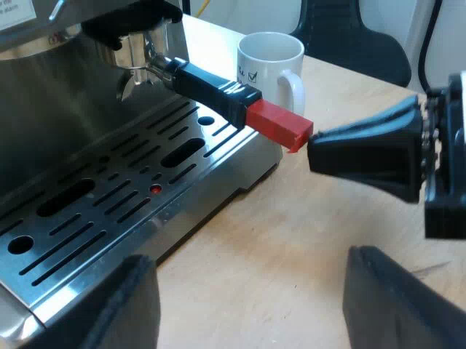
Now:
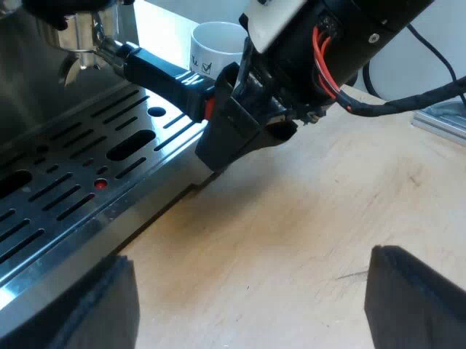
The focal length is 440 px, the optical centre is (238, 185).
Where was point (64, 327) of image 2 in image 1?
on the gripper
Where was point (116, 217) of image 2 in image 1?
[169, 219]
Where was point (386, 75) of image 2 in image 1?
[444, 73]
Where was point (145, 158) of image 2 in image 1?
[195, 165]
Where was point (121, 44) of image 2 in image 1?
[170, 60]
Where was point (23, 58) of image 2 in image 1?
[85, 77]
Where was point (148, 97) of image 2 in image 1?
[198, 107]
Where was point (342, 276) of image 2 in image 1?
hidden
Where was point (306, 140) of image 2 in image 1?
hidden
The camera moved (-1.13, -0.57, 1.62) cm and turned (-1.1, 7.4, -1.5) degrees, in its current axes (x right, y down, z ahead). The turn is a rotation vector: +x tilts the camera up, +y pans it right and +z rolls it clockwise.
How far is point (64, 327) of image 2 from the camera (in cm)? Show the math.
Same point in image 1: it moves with the camera, so can't triangulate
Depth ≈ 8.1 cm
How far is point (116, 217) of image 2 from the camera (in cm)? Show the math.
Same point in image 1: (169, 219)
Lens distortion: small
With the camera's turn undone = (169, 219) rotated by (1.1, -7.4, 1.5) degrees = (109, 209)
Parallax in y = 209 - 217 = -8 px, too small to triangulate
Depth ≈ 35.3 cm
